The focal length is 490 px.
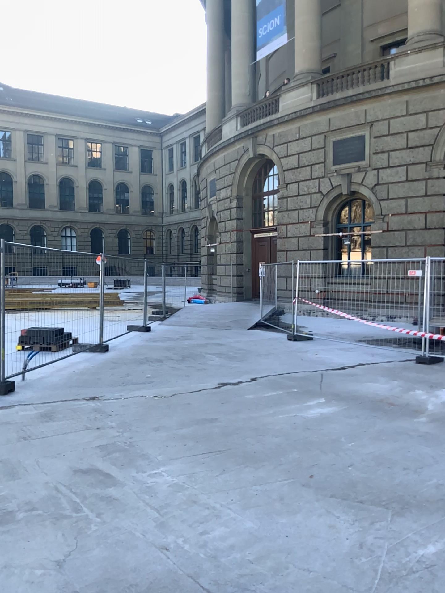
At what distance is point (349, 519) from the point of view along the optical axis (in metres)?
3.11

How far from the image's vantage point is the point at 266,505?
10.7 feet

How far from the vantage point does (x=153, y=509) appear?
3168 millimetres

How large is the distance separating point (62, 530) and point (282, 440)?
7.37 ft

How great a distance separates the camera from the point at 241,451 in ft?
13.9

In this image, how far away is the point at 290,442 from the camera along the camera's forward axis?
14.7 feet

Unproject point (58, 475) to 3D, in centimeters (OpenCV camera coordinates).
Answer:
(-124, 140, 368)

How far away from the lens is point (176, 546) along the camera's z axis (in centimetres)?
275

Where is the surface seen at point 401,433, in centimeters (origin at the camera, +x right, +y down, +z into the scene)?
(174, 139, 472)

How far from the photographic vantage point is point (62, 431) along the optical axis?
4.66 m

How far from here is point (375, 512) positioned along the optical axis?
10.5ft

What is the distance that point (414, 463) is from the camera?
400 cm

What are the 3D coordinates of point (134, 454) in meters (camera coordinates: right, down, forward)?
(-0.74, 1.40, 4.14)

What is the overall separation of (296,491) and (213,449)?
101cm
